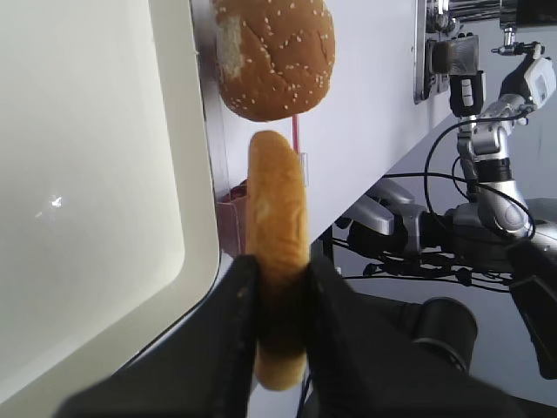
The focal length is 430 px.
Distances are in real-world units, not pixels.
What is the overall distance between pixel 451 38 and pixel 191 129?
0.940 metres

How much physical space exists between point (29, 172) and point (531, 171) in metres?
2.159

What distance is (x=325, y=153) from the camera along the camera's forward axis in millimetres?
523

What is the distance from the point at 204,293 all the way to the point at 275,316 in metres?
0.185

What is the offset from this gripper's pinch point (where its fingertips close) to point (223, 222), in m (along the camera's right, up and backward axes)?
(-0.041, 0.004, -0.177)

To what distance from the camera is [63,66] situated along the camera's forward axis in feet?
0.688

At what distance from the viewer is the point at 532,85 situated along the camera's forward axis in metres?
0.861

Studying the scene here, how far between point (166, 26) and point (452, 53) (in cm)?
85.4

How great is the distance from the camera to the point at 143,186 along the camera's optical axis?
26.2cm

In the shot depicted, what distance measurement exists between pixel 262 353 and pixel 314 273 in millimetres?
30

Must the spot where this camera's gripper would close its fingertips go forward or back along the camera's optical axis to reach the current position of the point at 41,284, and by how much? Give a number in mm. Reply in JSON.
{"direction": "forward", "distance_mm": 88}

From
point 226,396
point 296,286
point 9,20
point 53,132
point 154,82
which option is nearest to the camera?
point 226,396

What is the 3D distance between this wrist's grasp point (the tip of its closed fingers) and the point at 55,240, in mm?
146

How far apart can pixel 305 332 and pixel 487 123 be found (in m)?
0.841

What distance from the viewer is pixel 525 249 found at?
36.9cm

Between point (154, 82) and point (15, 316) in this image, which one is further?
point (154, 82)

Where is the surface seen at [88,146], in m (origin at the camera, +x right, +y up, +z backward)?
(-0.101, 0.022, -0.226)

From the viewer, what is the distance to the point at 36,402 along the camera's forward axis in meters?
0.200

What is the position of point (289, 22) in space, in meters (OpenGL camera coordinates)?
(0.006, 0.098, -0.252)

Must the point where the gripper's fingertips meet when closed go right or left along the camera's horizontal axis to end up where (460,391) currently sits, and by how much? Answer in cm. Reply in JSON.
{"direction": "right", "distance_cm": 2.3}

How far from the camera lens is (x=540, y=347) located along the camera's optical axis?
0.336 metres

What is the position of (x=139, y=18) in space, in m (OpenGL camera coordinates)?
(-0.081, 0.099, -0.250)

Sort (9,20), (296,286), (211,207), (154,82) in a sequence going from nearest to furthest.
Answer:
(296,286)
(9,20)
(154,82)
(211,207)

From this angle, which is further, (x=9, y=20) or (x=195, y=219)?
(x=195, y=219)

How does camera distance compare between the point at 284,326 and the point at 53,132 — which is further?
the point at 53,132

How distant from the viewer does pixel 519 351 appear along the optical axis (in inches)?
89.25

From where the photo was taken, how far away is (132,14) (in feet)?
0.804
